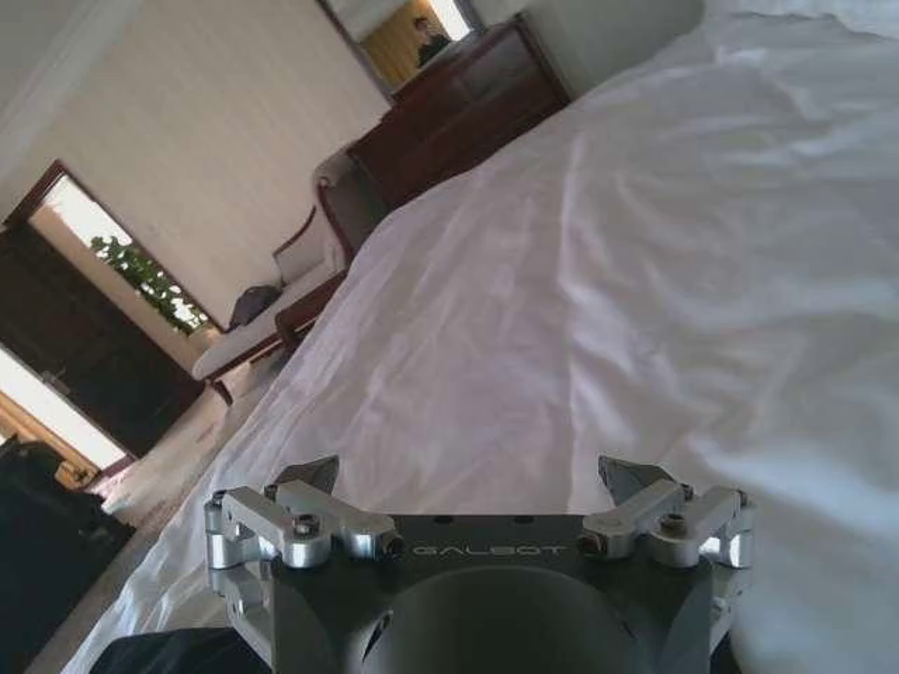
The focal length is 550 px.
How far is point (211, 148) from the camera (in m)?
3.730
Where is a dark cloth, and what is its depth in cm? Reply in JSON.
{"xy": [438, 42], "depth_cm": 309.2}
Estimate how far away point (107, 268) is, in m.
4.810
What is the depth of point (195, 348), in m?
5.176
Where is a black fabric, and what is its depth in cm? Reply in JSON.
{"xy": [257, 298], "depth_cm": 375.2}
